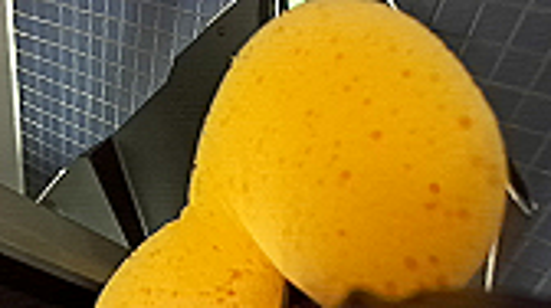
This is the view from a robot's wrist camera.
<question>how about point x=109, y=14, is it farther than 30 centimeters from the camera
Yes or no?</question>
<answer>yes</answer>
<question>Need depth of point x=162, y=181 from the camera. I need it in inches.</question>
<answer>Close to 15 inches.</answer>
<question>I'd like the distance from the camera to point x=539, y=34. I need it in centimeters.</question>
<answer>Close to 39 centimeters.</answer>
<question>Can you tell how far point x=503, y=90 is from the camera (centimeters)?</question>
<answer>About 42 centimeters from the camera.</answer>
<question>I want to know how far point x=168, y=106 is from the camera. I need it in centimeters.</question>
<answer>Roughly 38 centimeters.</answer>
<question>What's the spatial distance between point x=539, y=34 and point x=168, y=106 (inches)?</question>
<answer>Around 20 inches, point to point.</answer>
